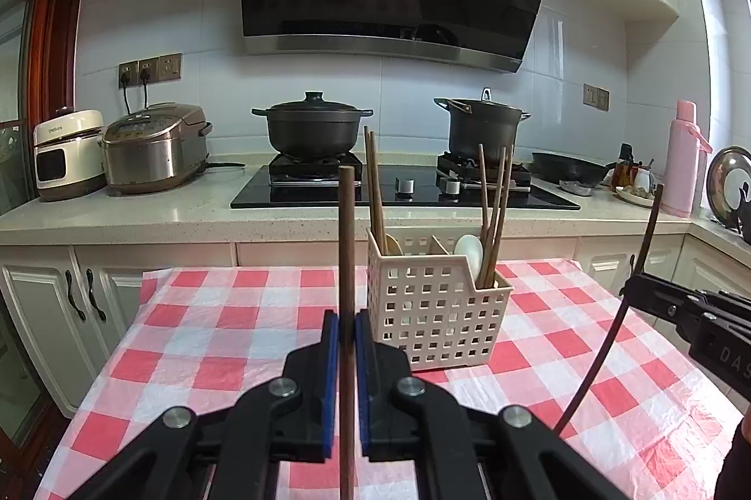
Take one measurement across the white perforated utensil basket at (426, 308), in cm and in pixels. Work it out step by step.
True size ≈ 15.8 cm
Opposite edges: (440, 229), (440, 368)
Size in pixels = 368 − 229 = 139 px
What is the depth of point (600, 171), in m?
0.93
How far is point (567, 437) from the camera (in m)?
0.24
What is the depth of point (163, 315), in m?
0.45
